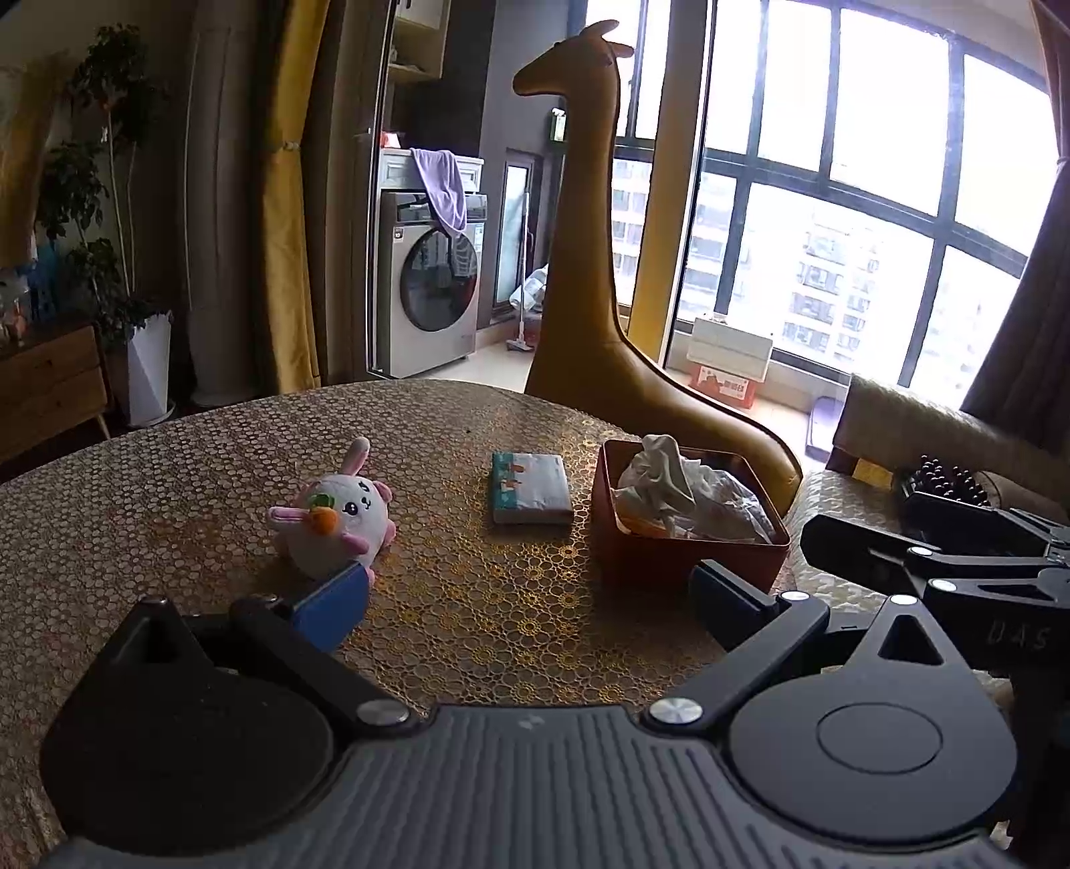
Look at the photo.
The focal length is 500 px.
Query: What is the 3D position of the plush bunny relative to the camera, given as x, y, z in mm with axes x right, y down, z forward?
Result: (-154, 58, 375)
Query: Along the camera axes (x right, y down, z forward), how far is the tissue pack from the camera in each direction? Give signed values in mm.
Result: (0, 48, 540)
